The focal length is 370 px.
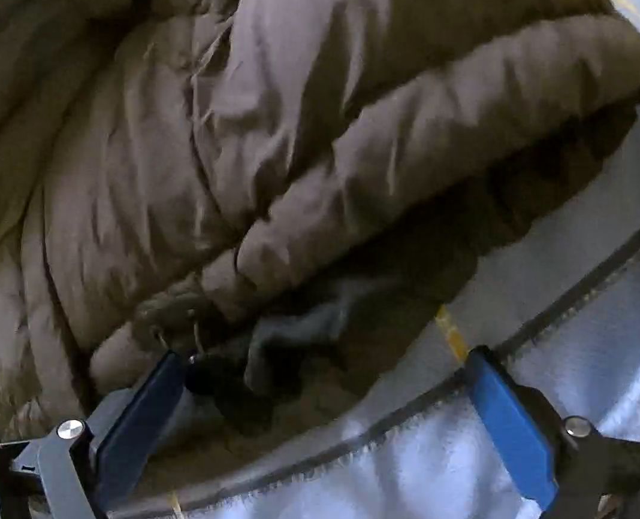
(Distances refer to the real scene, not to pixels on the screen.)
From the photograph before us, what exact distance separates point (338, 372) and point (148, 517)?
0.409ft

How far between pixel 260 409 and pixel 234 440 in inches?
0.74

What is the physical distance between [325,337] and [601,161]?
0.328 ft

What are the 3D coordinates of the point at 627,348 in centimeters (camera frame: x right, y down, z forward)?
(9.0, 2.7, 7.8)

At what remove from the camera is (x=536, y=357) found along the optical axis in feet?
0.294

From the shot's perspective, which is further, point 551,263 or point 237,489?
point 237,489

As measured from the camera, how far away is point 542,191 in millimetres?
92

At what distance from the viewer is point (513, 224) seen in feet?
0.314

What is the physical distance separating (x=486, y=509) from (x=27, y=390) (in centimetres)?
19.4

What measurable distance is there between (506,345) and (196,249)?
9.4 cm

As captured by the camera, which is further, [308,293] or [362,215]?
[308,293]

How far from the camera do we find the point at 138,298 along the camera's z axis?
0.113m

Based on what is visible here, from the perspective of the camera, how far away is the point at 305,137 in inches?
3.25

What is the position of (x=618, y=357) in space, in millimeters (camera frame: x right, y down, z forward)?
(87, 29, 79)

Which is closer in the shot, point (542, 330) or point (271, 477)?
point (542, 330)

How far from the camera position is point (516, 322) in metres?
0.094

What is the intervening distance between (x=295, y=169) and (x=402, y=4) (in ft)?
0.152

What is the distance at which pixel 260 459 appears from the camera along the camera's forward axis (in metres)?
0.113

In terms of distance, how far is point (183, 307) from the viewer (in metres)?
0.107

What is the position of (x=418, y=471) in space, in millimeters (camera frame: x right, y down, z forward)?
(29, 64, 95)

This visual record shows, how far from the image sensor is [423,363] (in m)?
0.102
